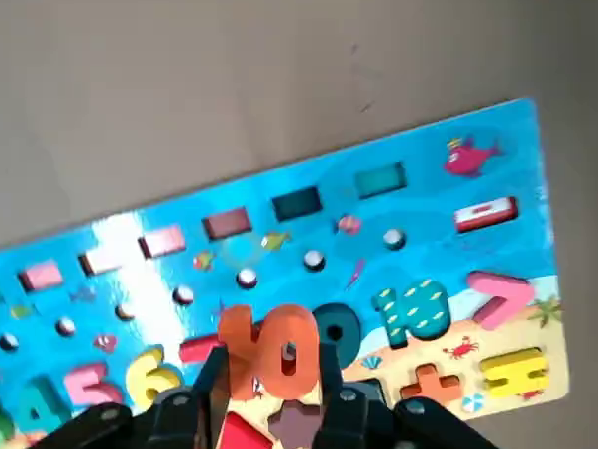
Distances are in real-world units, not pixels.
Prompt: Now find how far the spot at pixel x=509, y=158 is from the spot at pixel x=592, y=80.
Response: 0.053 meters

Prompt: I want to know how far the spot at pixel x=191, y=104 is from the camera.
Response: 0.193 meters

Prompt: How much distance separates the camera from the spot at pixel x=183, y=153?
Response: 0.200 meters

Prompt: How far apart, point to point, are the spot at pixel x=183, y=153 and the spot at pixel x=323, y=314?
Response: 0.114 meters

